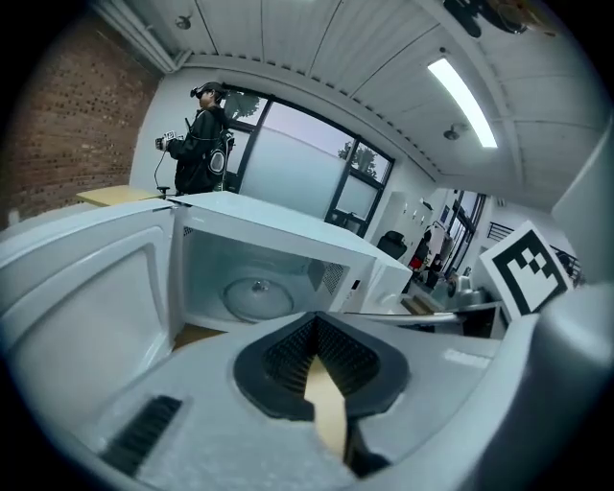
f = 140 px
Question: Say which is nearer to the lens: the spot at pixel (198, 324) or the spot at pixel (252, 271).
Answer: spot at pixel (198, 324)

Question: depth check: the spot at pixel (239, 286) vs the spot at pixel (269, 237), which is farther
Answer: spot at pixel (239, 286)

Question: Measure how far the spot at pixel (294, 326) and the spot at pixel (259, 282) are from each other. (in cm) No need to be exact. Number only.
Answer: 32

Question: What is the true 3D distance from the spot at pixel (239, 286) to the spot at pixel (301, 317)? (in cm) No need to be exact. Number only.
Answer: 29

